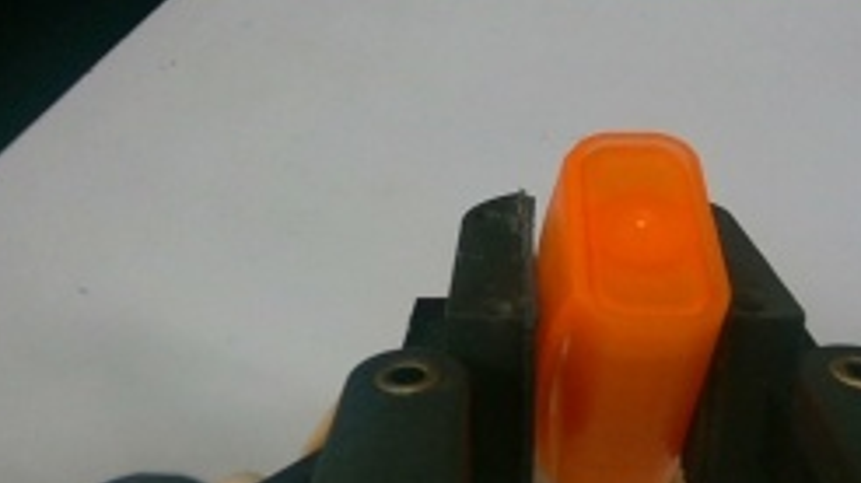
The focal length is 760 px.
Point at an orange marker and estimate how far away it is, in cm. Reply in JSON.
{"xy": [621, 320], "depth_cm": 6.9}
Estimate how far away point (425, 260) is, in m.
0.273
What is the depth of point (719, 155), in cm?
26.0
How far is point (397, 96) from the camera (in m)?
0.342
